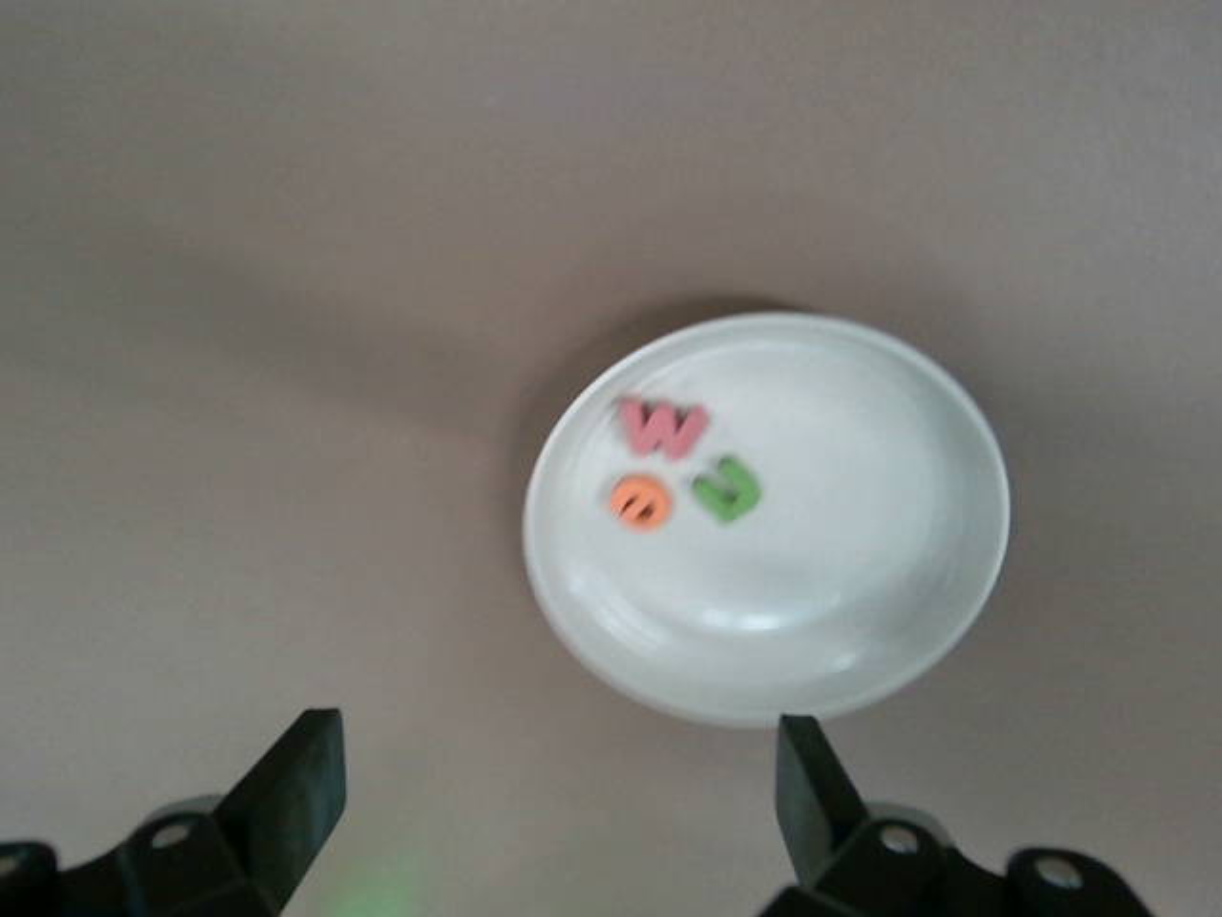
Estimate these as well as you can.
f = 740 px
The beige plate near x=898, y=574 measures 0.20 metres across.
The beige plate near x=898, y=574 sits 0.33 metres from the camera.
